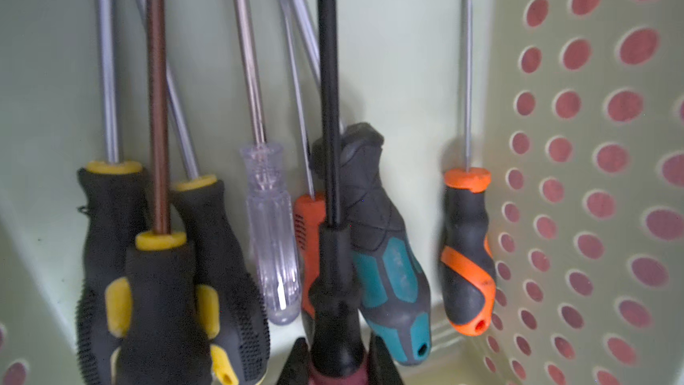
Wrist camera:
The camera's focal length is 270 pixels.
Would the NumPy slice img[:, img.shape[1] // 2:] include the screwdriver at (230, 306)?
no

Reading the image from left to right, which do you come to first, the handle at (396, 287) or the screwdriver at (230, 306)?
the screwdriver

